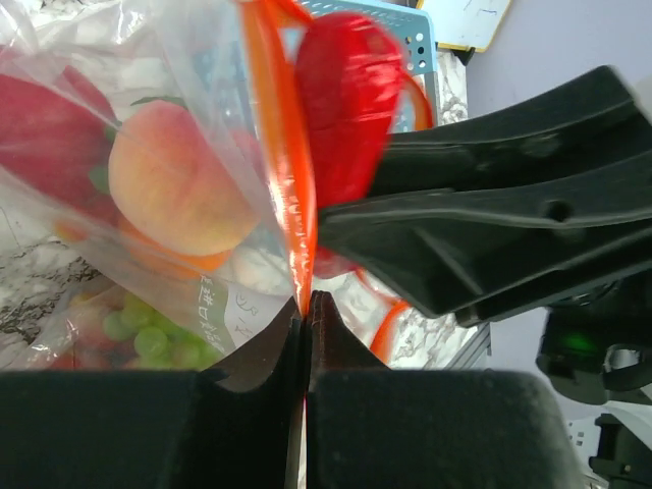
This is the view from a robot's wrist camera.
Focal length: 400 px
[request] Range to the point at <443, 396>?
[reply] I'd say 32 millimeters.
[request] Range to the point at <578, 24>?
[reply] I'd say 650 millimeters.
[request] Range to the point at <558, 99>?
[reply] I'd say 148 millimeters.
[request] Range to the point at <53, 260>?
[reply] I'd say 270 millimeters.
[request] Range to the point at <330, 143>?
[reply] I'd say 129 millimeters.
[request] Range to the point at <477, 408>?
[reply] I'd say 31 millimeters.
